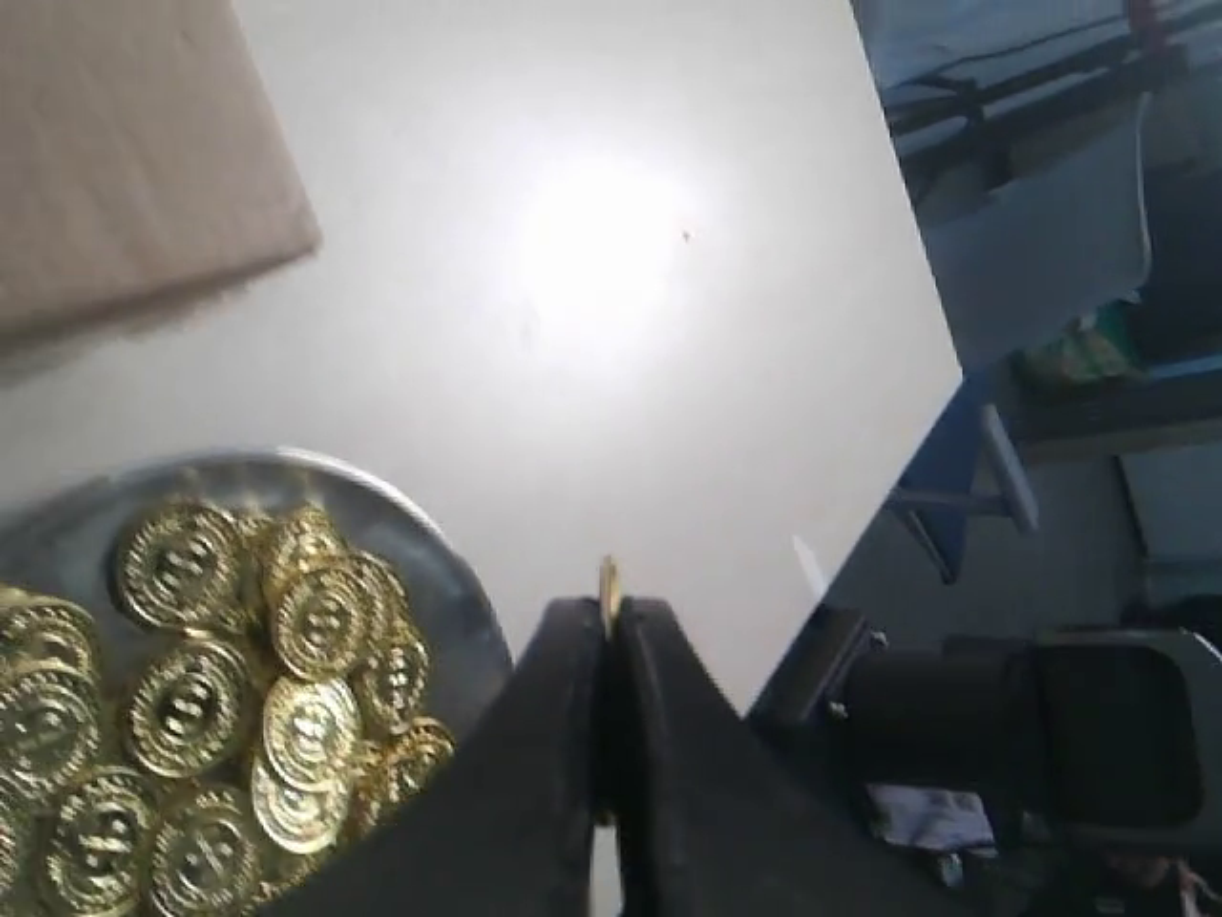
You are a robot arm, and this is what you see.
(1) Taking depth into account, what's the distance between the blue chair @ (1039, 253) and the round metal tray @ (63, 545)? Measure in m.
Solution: 1.287
